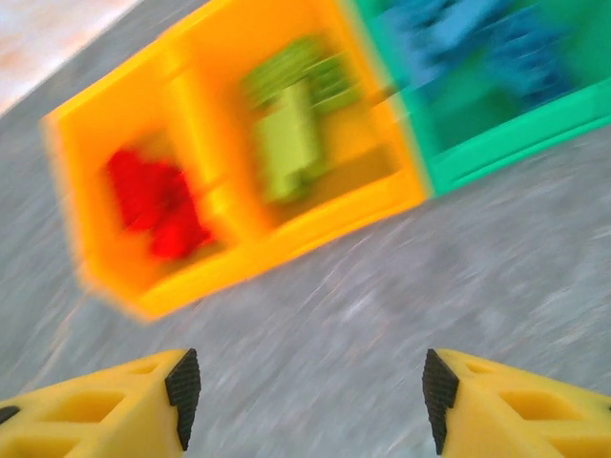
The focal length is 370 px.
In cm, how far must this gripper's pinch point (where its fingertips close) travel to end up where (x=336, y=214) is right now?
16.2

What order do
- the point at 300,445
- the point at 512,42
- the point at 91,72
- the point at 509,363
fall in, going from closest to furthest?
1. the point at 512,42
2. the point at 509,363
3. the point at 300,445
4. the point at 91,72

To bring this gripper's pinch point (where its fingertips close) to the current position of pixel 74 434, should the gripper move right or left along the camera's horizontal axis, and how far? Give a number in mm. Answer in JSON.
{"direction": "left", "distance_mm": 36}

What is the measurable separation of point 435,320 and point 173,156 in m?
0.258

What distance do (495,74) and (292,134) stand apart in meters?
0.136

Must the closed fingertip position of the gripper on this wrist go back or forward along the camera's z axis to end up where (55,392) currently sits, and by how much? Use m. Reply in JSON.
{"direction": "back", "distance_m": 0.026}

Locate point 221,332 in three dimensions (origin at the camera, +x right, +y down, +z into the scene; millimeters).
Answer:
(-75, 91, 317)

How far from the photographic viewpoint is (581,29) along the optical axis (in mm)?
209

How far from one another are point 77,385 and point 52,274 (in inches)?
15.49

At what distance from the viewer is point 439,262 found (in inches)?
10.41

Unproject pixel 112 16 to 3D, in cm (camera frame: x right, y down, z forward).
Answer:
(-21.4, -22.7, 40.1)

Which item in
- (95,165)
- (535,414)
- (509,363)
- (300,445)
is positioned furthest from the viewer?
(95,165)

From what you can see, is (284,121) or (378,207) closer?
(378,207)

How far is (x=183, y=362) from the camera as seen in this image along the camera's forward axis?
8.3cm

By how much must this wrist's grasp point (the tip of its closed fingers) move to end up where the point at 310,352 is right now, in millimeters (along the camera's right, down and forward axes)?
(1, 63, 196)

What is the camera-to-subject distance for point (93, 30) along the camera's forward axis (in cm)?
40.6

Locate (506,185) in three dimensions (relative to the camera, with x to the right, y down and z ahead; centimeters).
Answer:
(13.5, -2.8, 25.5)

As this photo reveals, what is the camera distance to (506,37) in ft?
0.742

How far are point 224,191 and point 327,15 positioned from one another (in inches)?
4.97

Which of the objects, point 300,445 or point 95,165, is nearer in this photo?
point 300,445

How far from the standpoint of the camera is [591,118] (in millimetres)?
212

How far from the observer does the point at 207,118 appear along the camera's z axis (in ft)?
0.820

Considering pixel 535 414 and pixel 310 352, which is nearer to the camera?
pixel 535 414

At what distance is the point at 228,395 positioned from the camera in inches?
12.17

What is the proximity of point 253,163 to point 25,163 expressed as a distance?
31.2 cm

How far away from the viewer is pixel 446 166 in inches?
8.90

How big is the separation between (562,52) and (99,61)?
0.422m
